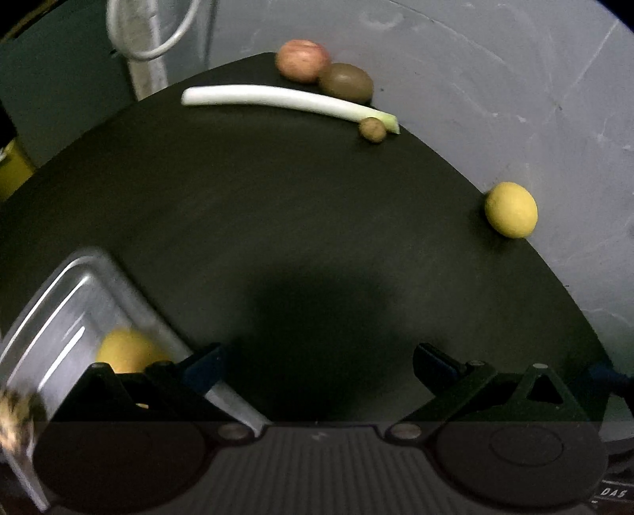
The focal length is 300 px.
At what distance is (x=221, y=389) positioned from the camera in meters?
0.17

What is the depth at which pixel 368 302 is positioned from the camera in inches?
8.71

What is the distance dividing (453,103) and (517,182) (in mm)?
110

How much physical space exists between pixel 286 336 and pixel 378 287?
0.08 meters

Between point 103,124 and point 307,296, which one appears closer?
point 307,296

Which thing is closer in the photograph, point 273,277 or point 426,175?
point 273,277

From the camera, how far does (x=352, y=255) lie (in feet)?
0.77

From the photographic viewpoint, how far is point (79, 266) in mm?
175

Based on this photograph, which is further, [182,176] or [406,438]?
[182,176]

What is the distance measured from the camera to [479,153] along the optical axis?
273mm

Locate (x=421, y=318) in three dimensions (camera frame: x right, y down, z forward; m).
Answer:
(0.079, 0.035, 0.223)

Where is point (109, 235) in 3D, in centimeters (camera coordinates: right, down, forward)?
(-18.2, -3.3, 20.3)

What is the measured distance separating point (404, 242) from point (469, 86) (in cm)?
18.2

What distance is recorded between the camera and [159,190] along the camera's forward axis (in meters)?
0.23

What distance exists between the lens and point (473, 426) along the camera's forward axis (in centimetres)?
5.8

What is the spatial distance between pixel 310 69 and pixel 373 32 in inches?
3.52

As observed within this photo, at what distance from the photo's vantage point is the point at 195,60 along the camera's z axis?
0.48m

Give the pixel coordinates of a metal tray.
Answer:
(60, 293)
